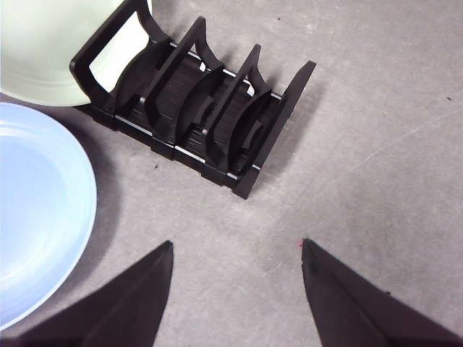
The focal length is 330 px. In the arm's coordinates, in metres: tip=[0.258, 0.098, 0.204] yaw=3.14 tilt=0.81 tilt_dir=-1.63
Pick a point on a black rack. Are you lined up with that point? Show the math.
Black rack: at (211, 118)
Where the gripper would land if it went straight down: (224, 293)
Offset right in the image: about -0.016 m
Offset up in the image: about 0.124 m
Image right, in the arm's axes = (cos(yaw), sin(yaw)) = (cos(3.14), sin(3.14)) = (-1.000, 0.002)
Image up, in the arm's axes = (-sin(yaw), cos(yaw)) = (-0.002, -1.000)
Move = offset right * image right + offset up * image up = -0.016 * (-1.000, 0.002) + 0.124 * (-0.002, -1.000) = (0.016, -0.124) m
Target = tip + move = (0.258, 0.098) + (0.016, -0.124) = (0.274, -0.026) m
Length of the move = sqrt(0.016^2 + (-0.124)^2) = 0.125 m
Lined up (within 0.02 m)? 0.125 >= 0.02, so no
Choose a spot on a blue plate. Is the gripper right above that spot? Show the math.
Blue plate: at (48, 188)
Where the gripper would land if it went straight down: (224, 293)
Offset right in the image: about -0.160 m
Offset up in the image: about 0.086 m
Image right, in the arm's axes = (cos(yaw), sin(yaw)) = (cos(3.14), sin(3.14)) = (-1.000, 0.002)
Image up, in the arm's axes = (-sin(yaw), cos(yaw)) = (-0.002, -1.000)
Move = offset right * image right + offset up * image up = -0.160 * (-1.000, 0.002) + 0.086 * (-0.002, -1.000) = (0.160, -0.086) m
Target = tip + move = (0.258, 0.098) + (0.160, -0.086) = (0.418, 0.012) m
Length of the move = sqrt(0.160^2 + (-0.086)^2) = 0.182 m
Lined up (within 0.02 m)? 0.182 >= 0.02, so no
